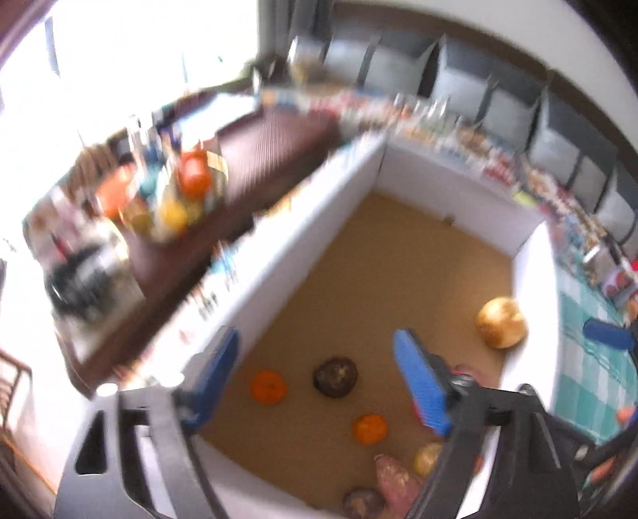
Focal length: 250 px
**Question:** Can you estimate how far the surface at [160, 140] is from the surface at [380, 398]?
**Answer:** Around 68.6 cm

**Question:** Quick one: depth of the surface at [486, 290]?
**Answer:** Around 29.2 cm

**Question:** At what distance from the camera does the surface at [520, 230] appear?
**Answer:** Around 29.3 cm

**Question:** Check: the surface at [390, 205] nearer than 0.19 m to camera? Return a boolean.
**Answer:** False

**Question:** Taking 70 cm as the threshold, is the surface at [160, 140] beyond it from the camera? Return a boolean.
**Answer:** False

